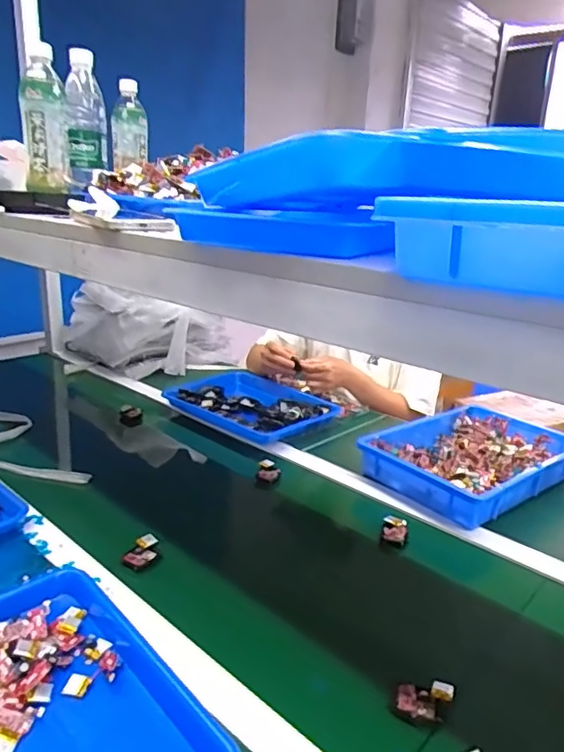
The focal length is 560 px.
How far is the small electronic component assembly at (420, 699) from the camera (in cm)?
53.6
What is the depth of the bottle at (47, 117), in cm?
80.6
